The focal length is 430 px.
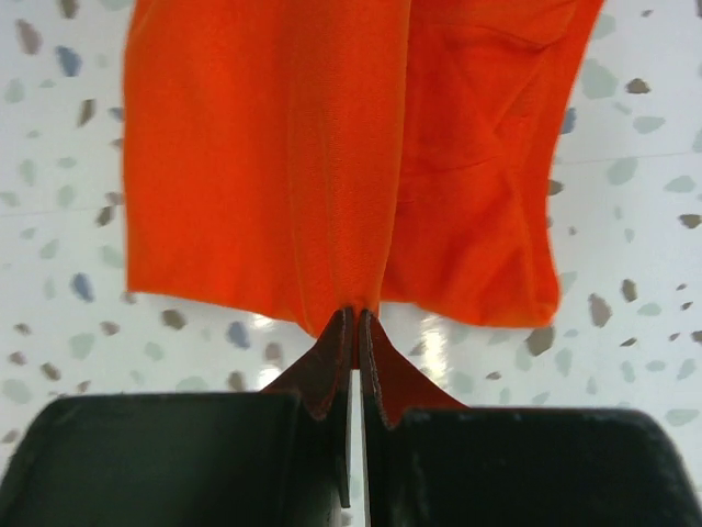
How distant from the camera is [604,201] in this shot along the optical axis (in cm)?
24.8

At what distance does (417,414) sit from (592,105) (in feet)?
0.867

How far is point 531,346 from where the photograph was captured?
0.853 ft

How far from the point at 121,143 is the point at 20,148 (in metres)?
0.063

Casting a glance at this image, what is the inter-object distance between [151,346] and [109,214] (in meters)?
0.085

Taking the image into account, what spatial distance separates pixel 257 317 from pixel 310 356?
171mm

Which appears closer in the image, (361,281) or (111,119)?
(361,281)

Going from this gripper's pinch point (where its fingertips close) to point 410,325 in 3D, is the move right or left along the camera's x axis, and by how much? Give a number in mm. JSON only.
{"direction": "right", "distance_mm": 32}

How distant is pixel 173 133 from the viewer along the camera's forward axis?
0.772 ft

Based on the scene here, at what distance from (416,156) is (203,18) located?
128 mm

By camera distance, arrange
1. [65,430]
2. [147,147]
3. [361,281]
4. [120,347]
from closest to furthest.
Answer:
[65,430] < [361,281] < [147,147] < [120,347]

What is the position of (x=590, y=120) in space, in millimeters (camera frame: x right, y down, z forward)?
(131, -85, 242)

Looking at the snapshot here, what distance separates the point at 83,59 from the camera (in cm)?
25.1

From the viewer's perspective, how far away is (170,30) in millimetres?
220

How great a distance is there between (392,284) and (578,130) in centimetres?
13.8

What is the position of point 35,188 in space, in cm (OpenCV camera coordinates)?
(-19.9, -5.0, 26.1)

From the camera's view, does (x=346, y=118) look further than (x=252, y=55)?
No

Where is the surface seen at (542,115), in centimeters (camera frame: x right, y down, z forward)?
(10.0, -8.5, 23.5)

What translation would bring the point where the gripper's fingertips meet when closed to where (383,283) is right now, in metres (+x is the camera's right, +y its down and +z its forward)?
(0.015, -0.010, 0.099)

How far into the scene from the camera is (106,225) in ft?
0.861

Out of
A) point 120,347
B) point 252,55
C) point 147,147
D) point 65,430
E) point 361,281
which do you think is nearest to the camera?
point 65,430

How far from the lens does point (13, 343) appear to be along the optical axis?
10.79 inches

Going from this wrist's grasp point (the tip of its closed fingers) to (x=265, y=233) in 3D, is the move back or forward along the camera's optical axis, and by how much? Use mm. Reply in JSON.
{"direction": "forward", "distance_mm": 89}

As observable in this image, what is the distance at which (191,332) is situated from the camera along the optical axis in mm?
268

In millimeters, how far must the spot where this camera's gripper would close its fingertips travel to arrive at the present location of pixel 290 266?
95

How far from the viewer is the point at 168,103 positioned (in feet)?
0.759

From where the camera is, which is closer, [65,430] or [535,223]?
[65,430]
